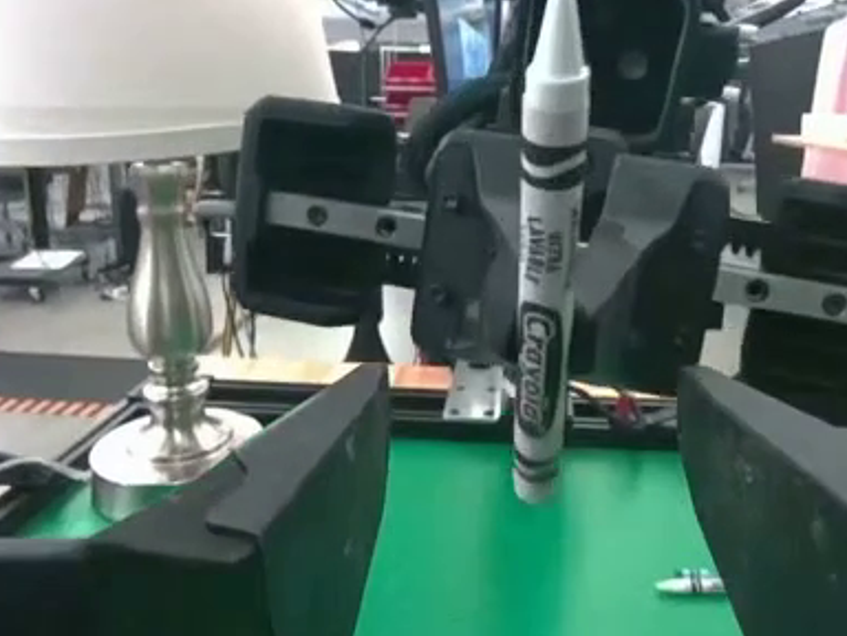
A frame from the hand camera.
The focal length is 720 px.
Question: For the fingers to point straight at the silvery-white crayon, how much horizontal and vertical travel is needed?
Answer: I'd say 0.1 centimeters right and 2.1 centimeters up.

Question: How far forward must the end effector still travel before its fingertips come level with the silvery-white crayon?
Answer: About 1.0 centimeters, forward only.

